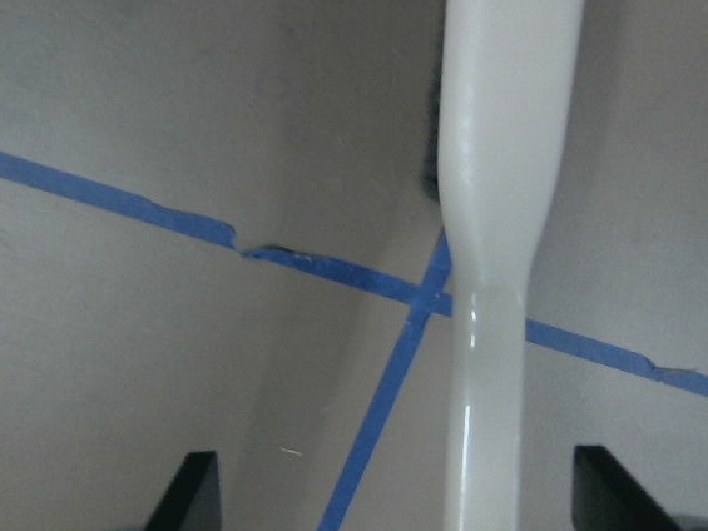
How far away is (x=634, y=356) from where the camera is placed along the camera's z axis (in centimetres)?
25.8

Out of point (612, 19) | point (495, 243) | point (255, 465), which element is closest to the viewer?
point (495, 243)

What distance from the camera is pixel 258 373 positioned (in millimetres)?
256

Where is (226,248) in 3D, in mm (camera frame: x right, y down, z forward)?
(-52, -7, 237)

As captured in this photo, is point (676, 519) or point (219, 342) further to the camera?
point (676, 519)

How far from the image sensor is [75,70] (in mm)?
213

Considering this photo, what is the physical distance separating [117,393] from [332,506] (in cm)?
11.3

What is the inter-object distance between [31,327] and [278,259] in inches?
4.29

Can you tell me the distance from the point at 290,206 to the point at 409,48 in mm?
76

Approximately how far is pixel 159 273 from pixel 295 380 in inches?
2.92

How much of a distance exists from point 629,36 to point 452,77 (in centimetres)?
9.2

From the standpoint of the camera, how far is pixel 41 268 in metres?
0.237

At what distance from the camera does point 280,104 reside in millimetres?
219

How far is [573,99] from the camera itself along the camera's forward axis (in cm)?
22.1

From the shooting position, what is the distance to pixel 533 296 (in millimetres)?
248

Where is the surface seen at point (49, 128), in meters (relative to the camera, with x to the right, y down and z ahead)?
(-0.116, -0.052, 0.219)

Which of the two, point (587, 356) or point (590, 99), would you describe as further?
point (587, 356)

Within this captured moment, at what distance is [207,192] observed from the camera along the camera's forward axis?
0.229m

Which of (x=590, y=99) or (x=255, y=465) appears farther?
(x=255, y=465)

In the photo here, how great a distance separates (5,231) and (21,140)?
0.124 feet

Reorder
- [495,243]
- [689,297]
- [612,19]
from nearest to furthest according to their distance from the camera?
[495,243] → [612,19] → [689,297]

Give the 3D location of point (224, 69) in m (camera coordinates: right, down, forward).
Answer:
(-0.048, -0.073, 0.214)

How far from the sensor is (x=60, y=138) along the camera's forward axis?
22.0 centimetres
